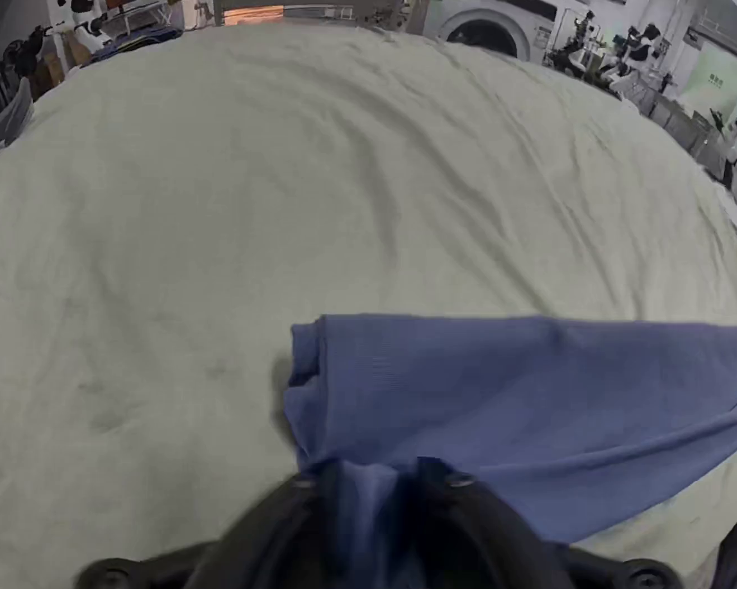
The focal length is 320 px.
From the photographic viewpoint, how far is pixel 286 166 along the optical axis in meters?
0.217

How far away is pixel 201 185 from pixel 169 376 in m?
0.134

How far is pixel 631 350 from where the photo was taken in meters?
0.160

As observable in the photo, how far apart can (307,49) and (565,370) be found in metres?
0.588

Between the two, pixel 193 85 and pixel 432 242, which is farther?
pixel 193 85

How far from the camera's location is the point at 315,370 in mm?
139

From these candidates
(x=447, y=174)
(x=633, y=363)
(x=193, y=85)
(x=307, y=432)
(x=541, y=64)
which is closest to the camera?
(x=307, y=432)

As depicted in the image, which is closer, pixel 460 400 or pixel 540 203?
pixel 460 400

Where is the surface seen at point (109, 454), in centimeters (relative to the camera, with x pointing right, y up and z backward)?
(-12.4, -7.3, -10.5)

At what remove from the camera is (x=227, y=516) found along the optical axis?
0.347ft

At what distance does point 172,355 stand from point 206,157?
163 mm

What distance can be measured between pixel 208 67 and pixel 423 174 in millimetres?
391

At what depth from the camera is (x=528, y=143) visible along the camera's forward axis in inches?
12.28

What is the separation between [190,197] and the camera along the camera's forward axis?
0.187 meters

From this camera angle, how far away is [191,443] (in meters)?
0.117

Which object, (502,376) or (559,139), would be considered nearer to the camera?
(502,376)

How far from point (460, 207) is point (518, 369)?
4.96 inches

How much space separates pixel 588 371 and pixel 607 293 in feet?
0.292

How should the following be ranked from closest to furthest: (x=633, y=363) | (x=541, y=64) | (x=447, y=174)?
1. (x=633, y=363)
2. (x=447, y=174)
3. (x=541, y=64)

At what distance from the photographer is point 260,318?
152 mm

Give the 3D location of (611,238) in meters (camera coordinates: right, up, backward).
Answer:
(0.228, 0.058, -0.243)

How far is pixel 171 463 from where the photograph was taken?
110 millimetres

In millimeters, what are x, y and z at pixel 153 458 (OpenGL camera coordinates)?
(-97, -71, -109)
